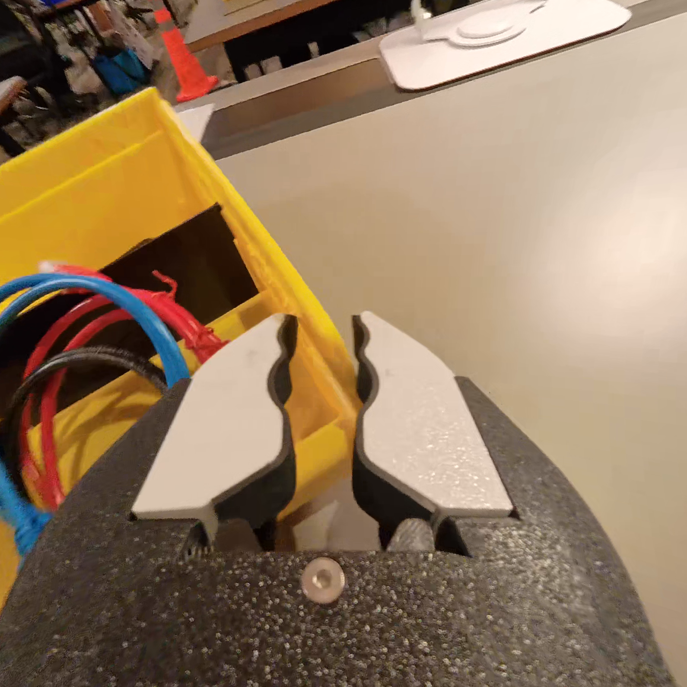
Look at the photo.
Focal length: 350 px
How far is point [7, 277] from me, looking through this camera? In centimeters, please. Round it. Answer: 27 cm
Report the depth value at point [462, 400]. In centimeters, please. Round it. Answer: 9 cm
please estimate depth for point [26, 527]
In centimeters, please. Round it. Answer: 14 cm
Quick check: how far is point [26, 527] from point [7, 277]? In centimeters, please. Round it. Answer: 22 cm
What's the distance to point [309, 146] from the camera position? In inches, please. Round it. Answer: 14 in
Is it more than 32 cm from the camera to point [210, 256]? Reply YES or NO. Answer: NO
